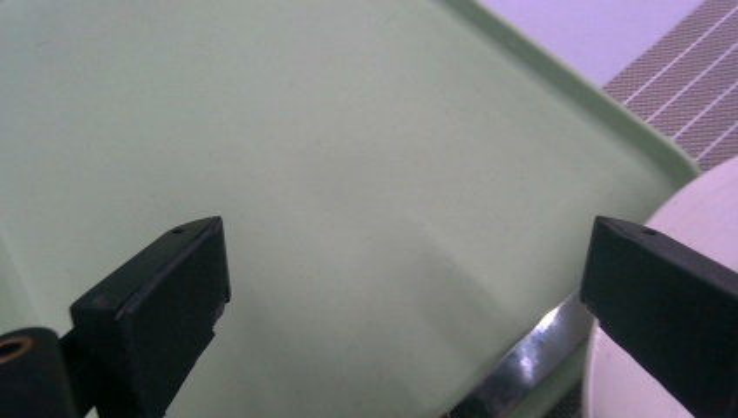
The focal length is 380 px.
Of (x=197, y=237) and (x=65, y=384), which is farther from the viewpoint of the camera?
(x=197, y=237)

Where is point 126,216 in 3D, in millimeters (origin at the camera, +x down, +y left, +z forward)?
(3, 118, 184)

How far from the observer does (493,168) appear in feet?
0.561

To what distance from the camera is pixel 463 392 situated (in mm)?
145

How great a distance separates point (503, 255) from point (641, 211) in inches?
2.39

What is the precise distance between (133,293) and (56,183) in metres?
0.184

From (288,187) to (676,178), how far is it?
16.8 centimetres

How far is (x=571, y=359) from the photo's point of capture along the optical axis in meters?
0.141

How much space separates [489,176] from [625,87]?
0.080m

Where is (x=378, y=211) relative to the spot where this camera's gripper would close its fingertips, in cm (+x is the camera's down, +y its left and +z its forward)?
(-0.7, 0.4, 5.9)

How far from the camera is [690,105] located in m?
0.171

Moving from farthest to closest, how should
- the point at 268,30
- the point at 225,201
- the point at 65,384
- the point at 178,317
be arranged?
the point at 268,30, the point at 225,201, the point at 178,317, the point at 65,384

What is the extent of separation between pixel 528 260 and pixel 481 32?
0.384 feet

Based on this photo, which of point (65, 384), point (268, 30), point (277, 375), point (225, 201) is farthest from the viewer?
point (268, 30)

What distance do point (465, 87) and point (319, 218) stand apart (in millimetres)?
95

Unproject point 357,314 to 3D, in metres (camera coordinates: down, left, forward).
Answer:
(0.044, 0.004, 0.158)

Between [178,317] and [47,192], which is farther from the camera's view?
[47,192]

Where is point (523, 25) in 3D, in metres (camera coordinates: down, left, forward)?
(-0.097, -0.081, 0.196)

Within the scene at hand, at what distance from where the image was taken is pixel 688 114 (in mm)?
170

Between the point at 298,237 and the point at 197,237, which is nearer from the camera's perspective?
the point at 197,237

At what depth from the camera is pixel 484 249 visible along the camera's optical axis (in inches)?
6.33

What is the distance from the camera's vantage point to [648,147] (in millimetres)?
159

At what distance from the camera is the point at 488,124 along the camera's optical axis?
0.178 m

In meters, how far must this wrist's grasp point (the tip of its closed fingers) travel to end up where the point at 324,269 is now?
0.063

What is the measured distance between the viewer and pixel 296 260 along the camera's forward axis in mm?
168

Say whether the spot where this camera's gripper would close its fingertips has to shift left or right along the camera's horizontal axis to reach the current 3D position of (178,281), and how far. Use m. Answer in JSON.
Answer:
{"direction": "left", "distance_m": 0.045}

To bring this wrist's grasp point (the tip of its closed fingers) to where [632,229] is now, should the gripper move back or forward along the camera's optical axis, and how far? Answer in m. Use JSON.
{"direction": "back", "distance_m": 0.028}
